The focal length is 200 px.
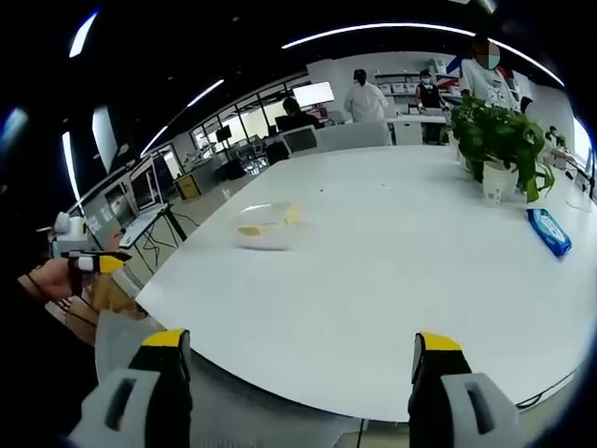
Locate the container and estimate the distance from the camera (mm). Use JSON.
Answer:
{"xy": [266, 224], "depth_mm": 449}

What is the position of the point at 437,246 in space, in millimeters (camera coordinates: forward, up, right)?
(315, -16, 270)

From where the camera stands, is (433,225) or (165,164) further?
(165,164)

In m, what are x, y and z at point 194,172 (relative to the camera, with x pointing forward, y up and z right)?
(4.001, 1.570, -2.490)

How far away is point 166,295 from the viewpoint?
0.443 metres

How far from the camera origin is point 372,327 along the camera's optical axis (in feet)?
0.804

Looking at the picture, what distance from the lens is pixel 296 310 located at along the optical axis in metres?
0.310

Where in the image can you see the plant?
[499, 140]

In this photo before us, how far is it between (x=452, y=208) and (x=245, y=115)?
18.869 feet

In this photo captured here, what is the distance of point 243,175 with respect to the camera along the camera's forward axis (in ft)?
14.318

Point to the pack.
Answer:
[548,231]

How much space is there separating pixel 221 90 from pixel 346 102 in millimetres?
3880

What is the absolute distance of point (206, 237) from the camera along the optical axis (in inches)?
25.64

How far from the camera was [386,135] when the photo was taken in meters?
0.975

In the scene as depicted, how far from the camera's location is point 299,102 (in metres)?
2.380

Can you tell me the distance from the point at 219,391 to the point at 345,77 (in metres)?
4.906

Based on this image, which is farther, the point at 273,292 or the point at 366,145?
the point at 366,145

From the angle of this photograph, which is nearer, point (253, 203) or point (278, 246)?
point (278, 246)

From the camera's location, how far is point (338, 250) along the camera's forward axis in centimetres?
40.0

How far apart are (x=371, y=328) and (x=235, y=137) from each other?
19.300 ft
